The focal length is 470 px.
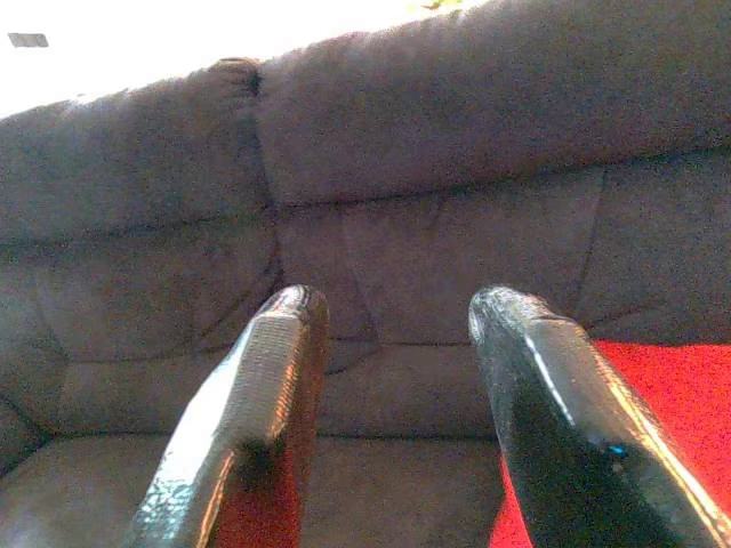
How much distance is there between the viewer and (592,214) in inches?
19.15

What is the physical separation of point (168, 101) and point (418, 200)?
332mm

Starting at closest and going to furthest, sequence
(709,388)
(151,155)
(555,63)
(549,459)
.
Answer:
1. (549,459)
2. (709,388)
3. (555,63)
4. (151,155)

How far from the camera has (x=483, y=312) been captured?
93mm

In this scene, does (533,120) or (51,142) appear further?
(51,142)

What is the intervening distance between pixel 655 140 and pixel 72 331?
0.784m

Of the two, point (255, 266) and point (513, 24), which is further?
point (255, 266)

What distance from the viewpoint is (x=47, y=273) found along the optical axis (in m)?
0.678

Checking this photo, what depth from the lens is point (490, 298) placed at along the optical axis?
92mm

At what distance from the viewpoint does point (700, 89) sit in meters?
0.435

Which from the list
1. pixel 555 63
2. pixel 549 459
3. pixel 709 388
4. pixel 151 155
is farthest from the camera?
pixel 151 155

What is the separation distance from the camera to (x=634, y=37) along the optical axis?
0.430m

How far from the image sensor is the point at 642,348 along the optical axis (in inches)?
18.28

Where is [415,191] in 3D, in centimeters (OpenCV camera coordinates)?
(5.2, -9.3, 52.7)

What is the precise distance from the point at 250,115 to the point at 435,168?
0.768 feet

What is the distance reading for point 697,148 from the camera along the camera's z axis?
0.457 metres

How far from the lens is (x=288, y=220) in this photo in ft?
1.922

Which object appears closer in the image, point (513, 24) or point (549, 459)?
point (549, 459)

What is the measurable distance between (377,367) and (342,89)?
1.067 ft

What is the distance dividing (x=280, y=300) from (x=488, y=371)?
43mm

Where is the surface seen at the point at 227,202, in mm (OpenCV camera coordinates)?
(-180, -90, 593)

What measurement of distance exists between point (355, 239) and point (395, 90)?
172 millimetres

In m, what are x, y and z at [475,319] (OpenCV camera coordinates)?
(0.023, 0.010, 0.099)
